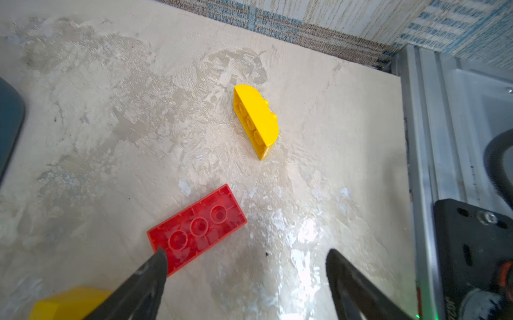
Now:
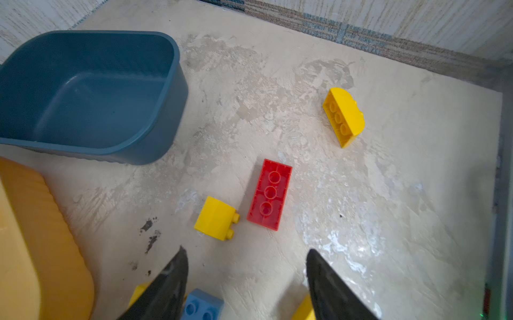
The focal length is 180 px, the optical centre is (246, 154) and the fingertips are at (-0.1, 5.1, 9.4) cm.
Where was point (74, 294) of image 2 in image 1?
out of view
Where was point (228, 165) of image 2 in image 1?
[100, 218]
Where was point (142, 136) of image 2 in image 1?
out of view
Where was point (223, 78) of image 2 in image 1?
[90, 82]
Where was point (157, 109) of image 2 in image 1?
out of view
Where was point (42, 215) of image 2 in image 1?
out of view
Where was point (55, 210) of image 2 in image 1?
out of view
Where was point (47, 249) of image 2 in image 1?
out of view
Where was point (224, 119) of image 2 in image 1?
[93, 145]
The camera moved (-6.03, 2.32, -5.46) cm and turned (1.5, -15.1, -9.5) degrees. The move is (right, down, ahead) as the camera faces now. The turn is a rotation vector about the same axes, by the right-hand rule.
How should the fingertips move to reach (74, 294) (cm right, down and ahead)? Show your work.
Match in image 1: out of view, so can't triangulate
Depth by eye ≈ 15.4 cm
Right of the camera ≈ -14.8 cm
Down from the camera ≈ 11.4 cm
From the fingertips = (right, down, depth) − fingertips = (-14.8, 11.4, 15.4) − (-0.1, 5.1, 9.4) = (-14.7, 6.3, 6.0) cm
Between the fingers? no
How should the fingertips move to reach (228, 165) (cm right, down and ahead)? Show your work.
Match in image 1: (100, 218)
Lens distortion: small
Corrected for the turn = (100, 218) rotated by (-1.5, 15.1, 9.5) degrees = (158, 195)
Parallax in x = 158 − 228 = -70 px
Pixels from centre = 158 − 246 = -88 px
Depth = (focal length × move right − pixels from centre × move ahead) ÷ parallax = (180 × (-6.03) − (-88) × (-5.46)) ÷ (-70) = (-1085.4 − 480.48) ÷ (-70) = -1565.88 ÷ (-70) = 22.4 cm
Right of the camera = (x − centre x) × depth ÷ focal length = (228 − 246) × 22.4 ÷ 180 = -2.2 cm
Down from the camera = (y − centre y) × depth ÷ focal length = (165 − 154) × 22.4 ÷ 180 = 1.4 cm
From the fingertips = (right, down, depth) − fingertips = (-2.2, 1.4, 22.4) − (-0.1, 5.1, 9.4) = (-2.1, -3.7, 13.0) cm
Between the fingers? no
